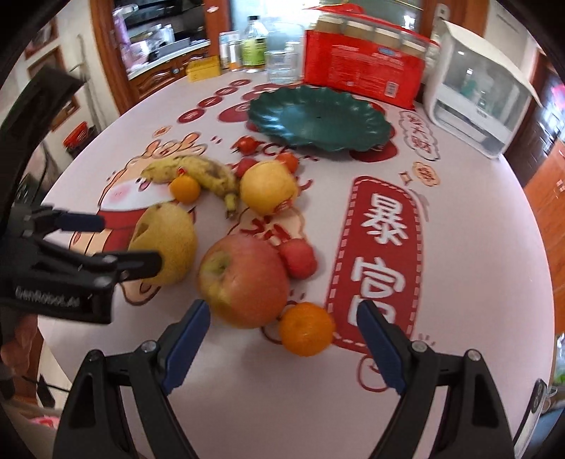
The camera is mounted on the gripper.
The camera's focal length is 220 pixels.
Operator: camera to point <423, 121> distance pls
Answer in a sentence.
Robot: The camera is separated from point <423, 121> by 0.375m.
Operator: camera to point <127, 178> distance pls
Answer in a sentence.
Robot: The camera is separated from point <127, 178> by 0.257m.
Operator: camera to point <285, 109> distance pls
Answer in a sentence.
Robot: The camera is separated from point <285, 109> by 0.328m.
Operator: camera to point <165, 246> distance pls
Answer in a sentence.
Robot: The camera is separated from point <165, 246> by 0.143m.
